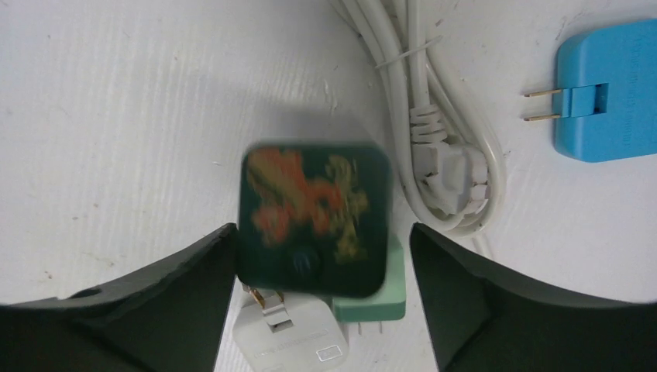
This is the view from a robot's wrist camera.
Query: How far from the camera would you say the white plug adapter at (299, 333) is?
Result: Looks like 8.0 in.
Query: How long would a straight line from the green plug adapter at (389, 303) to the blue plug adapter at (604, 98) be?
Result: About 5.8 in apart.
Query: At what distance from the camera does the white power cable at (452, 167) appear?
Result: Depth: 6.0 in.
